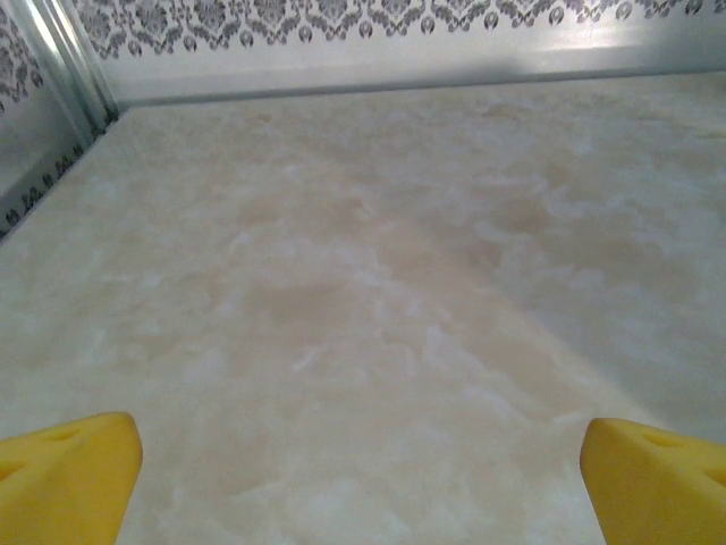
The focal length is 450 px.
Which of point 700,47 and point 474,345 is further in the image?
point 700,47

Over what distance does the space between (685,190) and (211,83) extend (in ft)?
1.45

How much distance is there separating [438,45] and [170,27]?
0.879 ft

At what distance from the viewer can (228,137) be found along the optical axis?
39.0 cm

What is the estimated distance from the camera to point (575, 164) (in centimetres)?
31.4

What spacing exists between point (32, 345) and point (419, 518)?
219 millimetres

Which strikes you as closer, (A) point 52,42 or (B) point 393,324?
(B) point 393,324

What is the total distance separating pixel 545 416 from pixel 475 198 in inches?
6.15

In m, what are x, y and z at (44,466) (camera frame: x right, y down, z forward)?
(-0.048, 0.030, 0.069)

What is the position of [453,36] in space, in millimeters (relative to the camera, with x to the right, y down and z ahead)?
(95, -233, 432)

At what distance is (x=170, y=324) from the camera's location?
0.24 metres

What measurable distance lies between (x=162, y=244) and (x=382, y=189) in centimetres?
15.3

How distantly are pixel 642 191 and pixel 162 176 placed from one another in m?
0.35

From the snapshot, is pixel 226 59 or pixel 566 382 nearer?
pixel 566 382

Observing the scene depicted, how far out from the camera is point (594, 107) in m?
0.37

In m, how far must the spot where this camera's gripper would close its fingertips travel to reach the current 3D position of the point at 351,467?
0.09

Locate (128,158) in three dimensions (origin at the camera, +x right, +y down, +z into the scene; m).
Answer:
(-0.195, -0.101, 0.380)

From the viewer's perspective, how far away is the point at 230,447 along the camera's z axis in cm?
18.8

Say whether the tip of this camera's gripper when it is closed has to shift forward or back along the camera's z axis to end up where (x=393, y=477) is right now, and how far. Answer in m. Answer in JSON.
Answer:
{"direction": "forward", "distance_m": 0.080}

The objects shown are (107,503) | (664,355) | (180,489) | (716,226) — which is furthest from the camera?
(716,226)

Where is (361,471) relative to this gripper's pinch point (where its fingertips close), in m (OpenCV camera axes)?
(0.001, 0.043, 0.083)

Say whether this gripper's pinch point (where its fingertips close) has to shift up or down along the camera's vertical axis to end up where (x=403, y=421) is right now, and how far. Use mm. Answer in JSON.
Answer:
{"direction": "down", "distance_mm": 28}

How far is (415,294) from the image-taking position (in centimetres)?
24.1

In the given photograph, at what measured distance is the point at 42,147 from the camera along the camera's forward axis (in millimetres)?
438

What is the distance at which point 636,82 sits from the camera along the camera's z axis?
1.299 feet

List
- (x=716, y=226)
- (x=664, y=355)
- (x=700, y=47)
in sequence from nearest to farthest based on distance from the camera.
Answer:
1. (x=664, y=355)
2. (x=716, y=226)
3. (x=700, y=47)

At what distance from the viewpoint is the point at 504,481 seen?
0.17 meters
